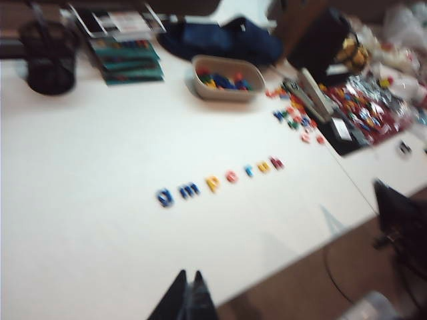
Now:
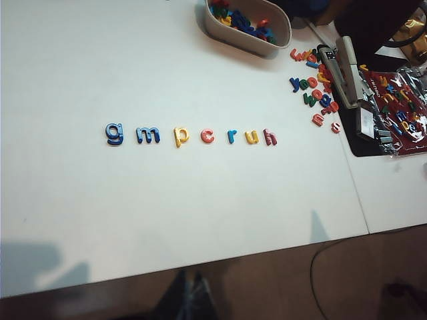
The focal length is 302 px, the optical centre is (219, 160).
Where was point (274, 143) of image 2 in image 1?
[281, 166]
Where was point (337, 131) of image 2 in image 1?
[322, 142]
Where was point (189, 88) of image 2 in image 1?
[203, 144]
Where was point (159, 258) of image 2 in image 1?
[235, 284]
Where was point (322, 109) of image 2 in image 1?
[305, 128]
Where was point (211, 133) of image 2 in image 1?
[234, 173]
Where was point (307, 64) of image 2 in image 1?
[280, 98]
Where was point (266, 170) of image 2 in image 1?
[284, 189]
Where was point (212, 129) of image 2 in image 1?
[233, 170]
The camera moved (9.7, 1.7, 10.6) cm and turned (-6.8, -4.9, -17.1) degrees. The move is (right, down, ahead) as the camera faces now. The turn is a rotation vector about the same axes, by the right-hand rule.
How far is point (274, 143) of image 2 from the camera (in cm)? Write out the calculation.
In image 1: (281, 166)
Lens distortion: small
With the camera's turn undone = (281, 166) rotated by (6.8, 4.9, 17.1) degrees = (309, 153)
Disparity in x = 309 − 274 = 35 px
Pixels from centre = 309 − 219 = 90 px
Depth = (focal length × move right − pixels from centre × move ahead) ÷ disparity = (302 × 9.7 − 90 × 10.6) ÷ 35 = (2929.4 − 954) ÷ 35 = 1975.4 ÷ 35 = 56.4 cm
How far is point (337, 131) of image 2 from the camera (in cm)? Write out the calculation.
In image 1: (322, 142)
Lens distortion: small
With the camera's turn undone = (322, 142) rotated by (6.8, 4.9, 17.1) degrees = (359, 141)
Disparity in x = 359 − 337 = 22 px
Pixels from centre = 359 − 219 = 140 px
Depth = (focal length × move right − pixels from centre × move ahead) ÷ disparity = (302 × 9.7 − 140 × 10.6) ÷ 22 = (2929.4 − 1484) ÷ 22 = 1445.4 ÷ 22 = 65.7 cm
